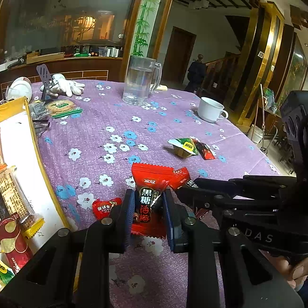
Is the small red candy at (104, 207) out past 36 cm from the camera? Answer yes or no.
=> no
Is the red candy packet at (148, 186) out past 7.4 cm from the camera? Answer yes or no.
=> yes
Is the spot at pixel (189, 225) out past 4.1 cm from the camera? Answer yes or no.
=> yes
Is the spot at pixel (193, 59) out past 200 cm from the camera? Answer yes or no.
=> yes
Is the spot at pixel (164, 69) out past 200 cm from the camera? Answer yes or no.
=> yes
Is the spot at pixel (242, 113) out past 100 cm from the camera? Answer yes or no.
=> yes
